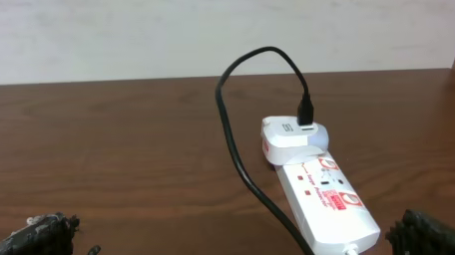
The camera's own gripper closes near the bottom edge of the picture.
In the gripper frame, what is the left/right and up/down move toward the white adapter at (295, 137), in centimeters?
7.1 to the right, then 8.4 down

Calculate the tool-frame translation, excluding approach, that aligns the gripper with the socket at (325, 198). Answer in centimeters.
9.3 to the right, then 12.1 down

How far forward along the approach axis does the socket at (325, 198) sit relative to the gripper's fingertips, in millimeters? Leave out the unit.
182

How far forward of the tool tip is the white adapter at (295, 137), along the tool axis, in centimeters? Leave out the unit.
23.8

